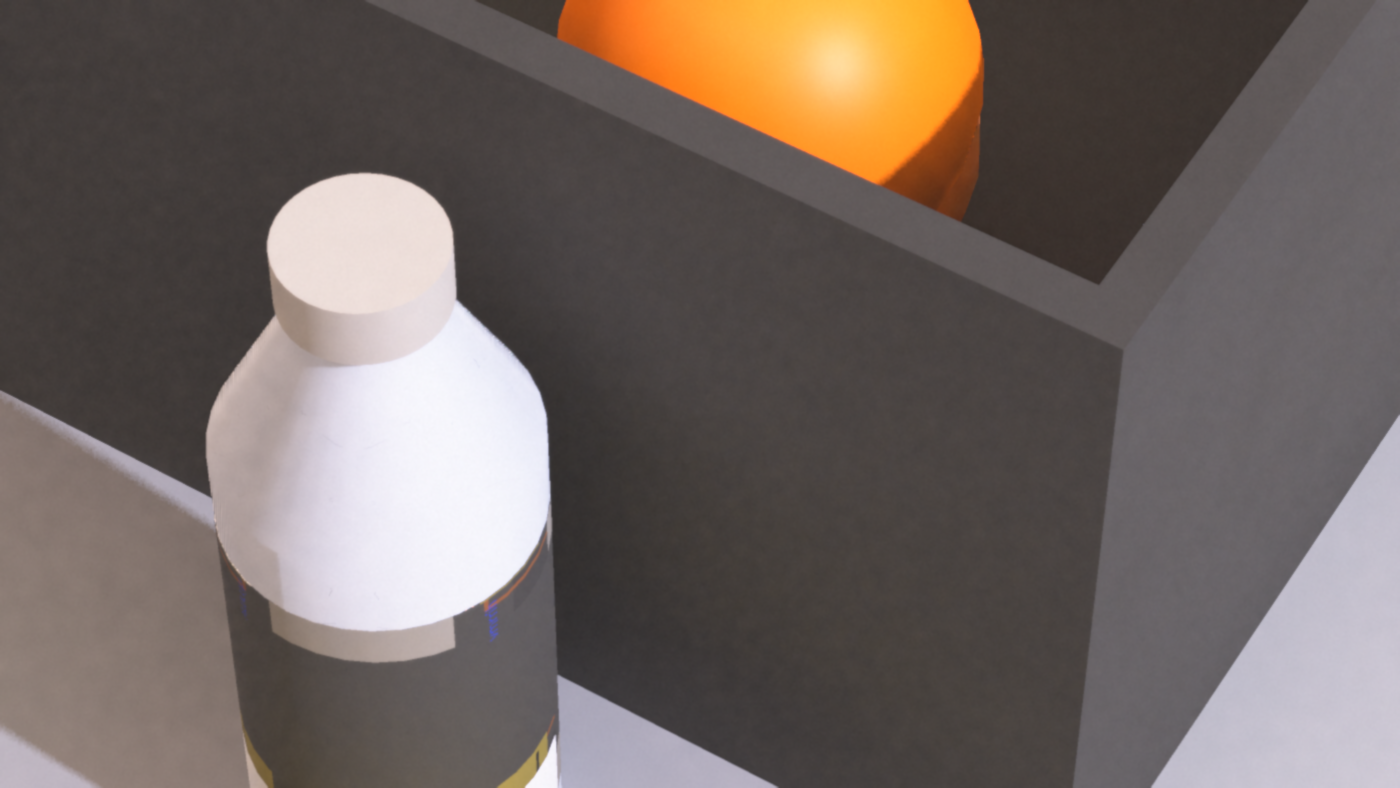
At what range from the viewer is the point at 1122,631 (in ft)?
2.616

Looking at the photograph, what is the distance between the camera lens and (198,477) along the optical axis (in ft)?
2.990

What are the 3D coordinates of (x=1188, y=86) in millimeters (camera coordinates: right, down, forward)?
(105, -66, 981)

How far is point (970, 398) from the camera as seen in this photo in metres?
0.750

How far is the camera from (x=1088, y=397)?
0.732 meters

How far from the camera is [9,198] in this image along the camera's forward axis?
87.6 cm

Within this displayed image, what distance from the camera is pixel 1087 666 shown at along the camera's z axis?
786 millimetres

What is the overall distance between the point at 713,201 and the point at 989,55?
0.246m

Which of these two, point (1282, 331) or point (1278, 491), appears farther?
point (1278, 491)

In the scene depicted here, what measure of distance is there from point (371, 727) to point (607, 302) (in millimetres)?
85

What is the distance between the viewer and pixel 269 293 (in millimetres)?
848

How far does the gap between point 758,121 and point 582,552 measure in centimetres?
9.5

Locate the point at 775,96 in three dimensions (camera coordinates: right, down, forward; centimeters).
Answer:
(1.3, -5.2, 80.4)

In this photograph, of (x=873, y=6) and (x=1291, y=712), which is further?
(x=1291, y=712)

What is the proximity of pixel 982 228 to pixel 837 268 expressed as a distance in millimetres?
214

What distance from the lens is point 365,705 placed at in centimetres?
78.9

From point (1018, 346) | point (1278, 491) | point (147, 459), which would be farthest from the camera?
point (147, 459)
